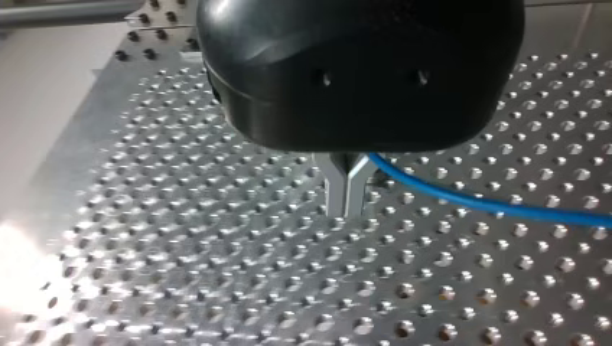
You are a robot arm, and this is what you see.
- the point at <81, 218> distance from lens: 29.5 cm
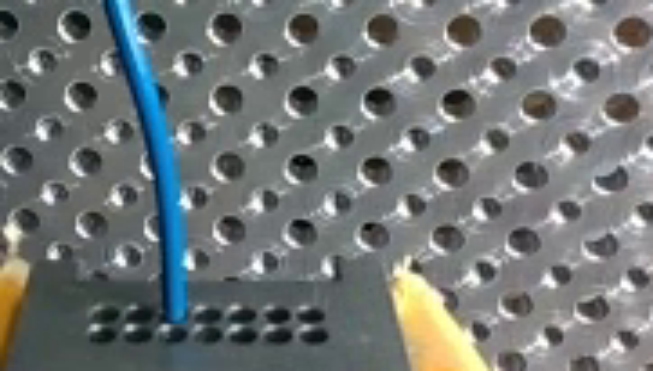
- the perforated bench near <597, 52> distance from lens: 28.1 cm
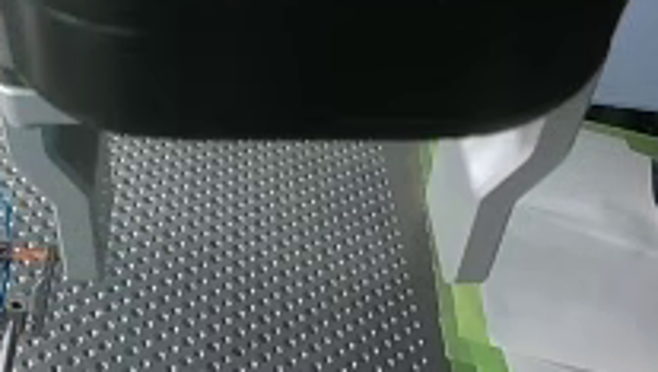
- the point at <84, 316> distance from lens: 68.6 cm
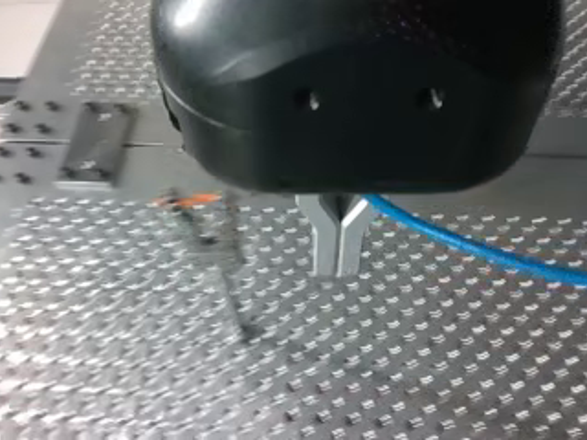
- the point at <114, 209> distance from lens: 47.6 cm
